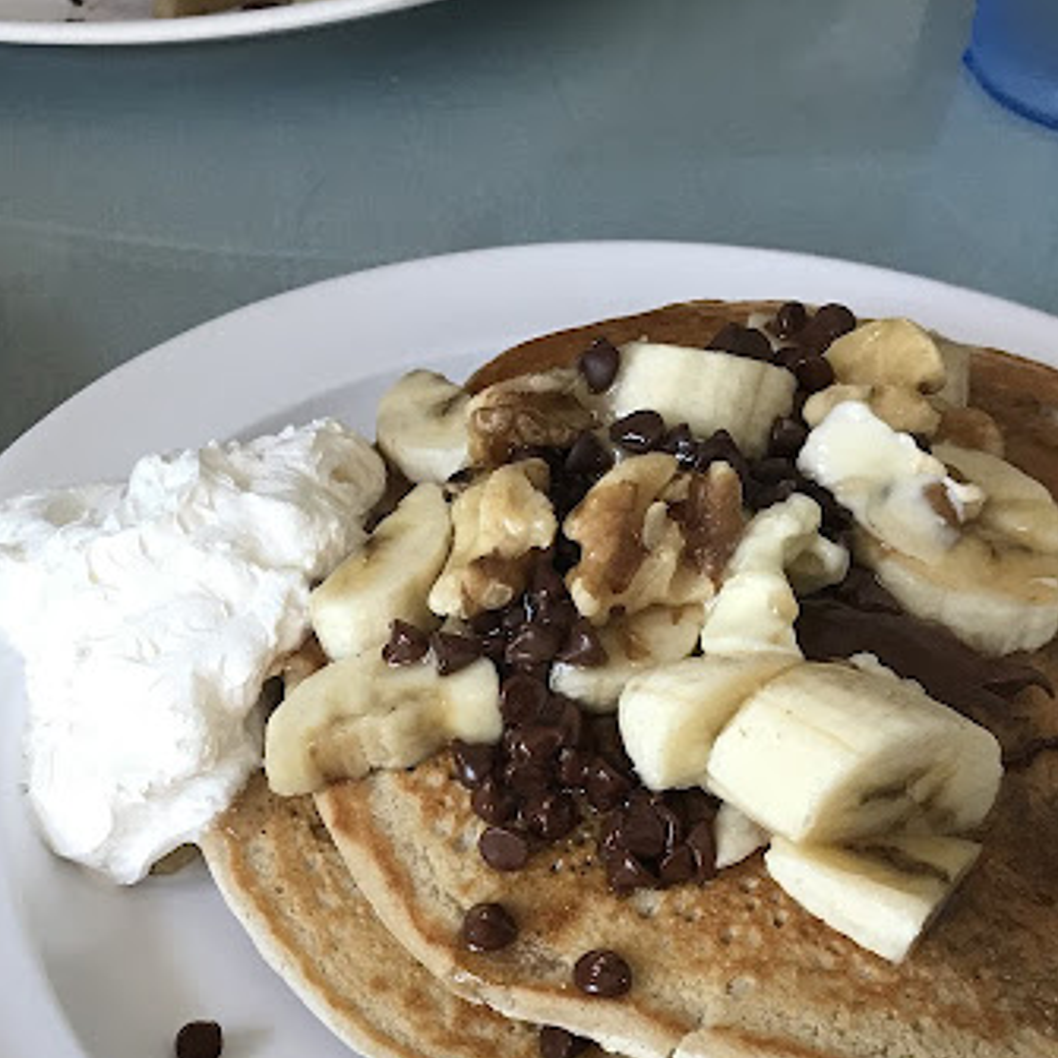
Judging from the image, the banana slice @ <854, 759> is about 3.6 cm long.
